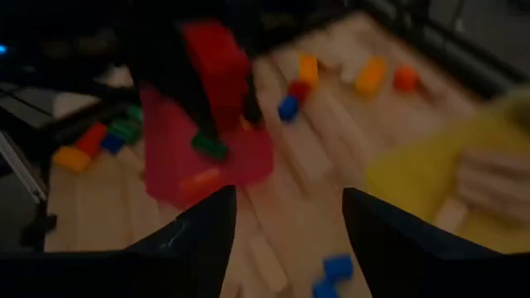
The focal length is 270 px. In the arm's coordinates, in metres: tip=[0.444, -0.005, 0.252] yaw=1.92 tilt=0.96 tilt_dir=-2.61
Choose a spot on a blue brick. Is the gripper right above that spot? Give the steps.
Blue brick: pixel (339, 263)
Spot straight below the gripper: (328, 276)
Gap right in the image: about 0.014 m
Gap up in the image: about 0.013 m
Image right, in the arm's axes = (cos(yaw), sin(yaw)) = (cos(1.92), sin(1.92)) = (-0.342, 0.940)
Image up, in the arm's axes = (-sin(yaw), cos(yaw)) = (-0.940, -0.342)
Move = gap right * image right + gap up * image up = 0.014 * (-0.342, 0.940) + 0.013 * (-0.940, -0.342) = (-0.017, 0.009) m
Target = tip + move = (0.444, -0.005) + (-0.017, 0.009) = (0.427, 0.004) m
Distance to move = sqrt((-0.017)^2 + 0.009^2) = 0.019 m
Lined up (within 0.02 m)? 0.019 < 0.02, so yes
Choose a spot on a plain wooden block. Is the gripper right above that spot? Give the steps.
Plain wooden block: pixel (267, 263)
Spot straight below the gripper: (328, 276)
Gap right in the image: about -0.072 m
Gap up in the image: about 0.019 m
Image right, in the arm's axes = (cos(yaw), sin(yaw)) = (cos(1.92), sin(1.92)) = (-0.342, 0.940)
Image up, in the arm's axes = (-sin(yaw), cos(yaw)) = (-0.940, -0.342)
Move = gap right * image right + gap up * image up = -0.072 * (-0.342, 0.940) + 0.019 * (-0.940, -0.342) = (0.007, -0.074) m
Target = tip + move = (0.444, -0.005) + (0.007, -0.074) = (0.451, -0.079) m
Distance to move = sqrt(0.007^2 + (-0.074)^2) = 0.074 m
Lined up (within 0.02 m)? 0.074 >= 0.02, so no
